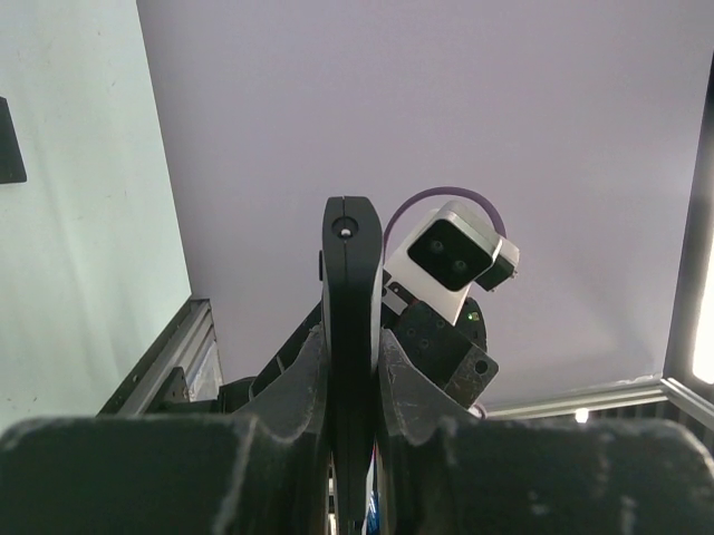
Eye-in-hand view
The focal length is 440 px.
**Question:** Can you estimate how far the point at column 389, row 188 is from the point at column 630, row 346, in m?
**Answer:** around 0.611 m

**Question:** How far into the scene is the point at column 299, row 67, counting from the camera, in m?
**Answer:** around 0.664 m

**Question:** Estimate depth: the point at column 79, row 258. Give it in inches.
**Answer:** around 14.6 in

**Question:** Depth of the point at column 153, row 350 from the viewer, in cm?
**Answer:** around 53.5 cm

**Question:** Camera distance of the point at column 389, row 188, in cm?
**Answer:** around 73.7 cm

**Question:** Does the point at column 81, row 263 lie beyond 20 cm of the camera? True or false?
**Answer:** true

